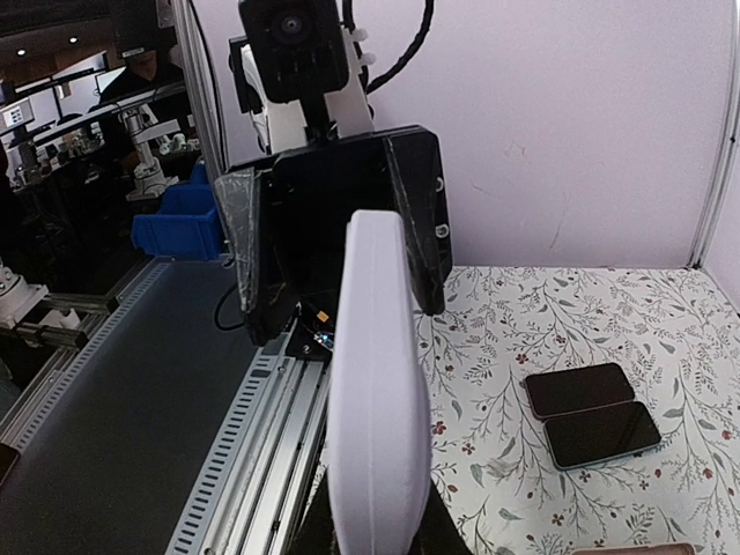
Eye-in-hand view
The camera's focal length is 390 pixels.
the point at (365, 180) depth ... 172 mm
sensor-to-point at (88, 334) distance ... 641 mm
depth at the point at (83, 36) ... 2904 mm
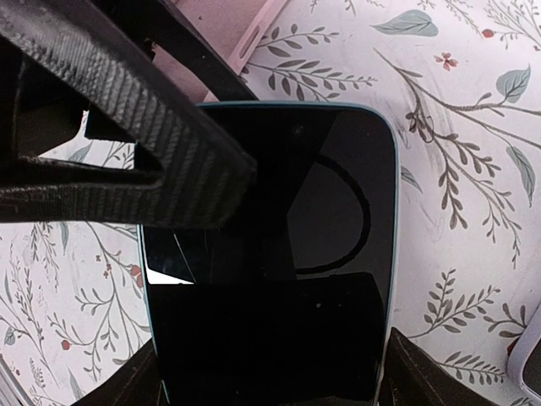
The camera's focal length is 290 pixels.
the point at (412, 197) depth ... 105 mm
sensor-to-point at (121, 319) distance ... 129 mm
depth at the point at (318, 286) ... 74 mm
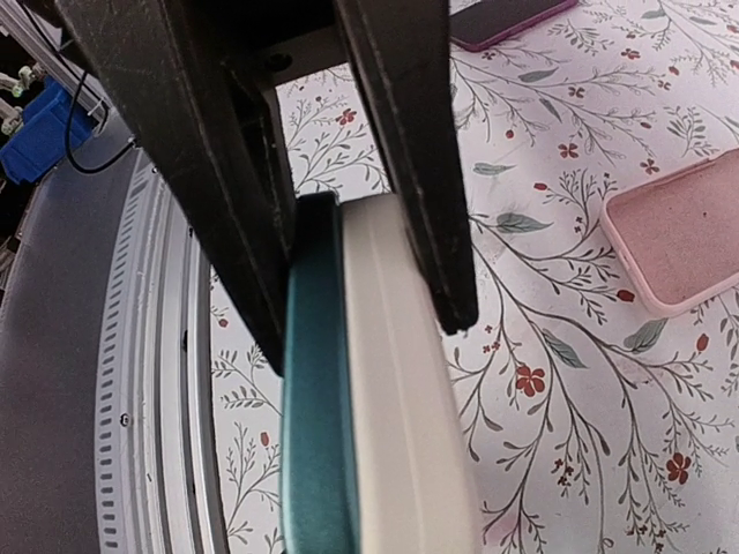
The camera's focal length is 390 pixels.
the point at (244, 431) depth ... 212 mm
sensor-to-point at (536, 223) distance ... 208 mm
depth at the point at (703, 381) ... 138 mm
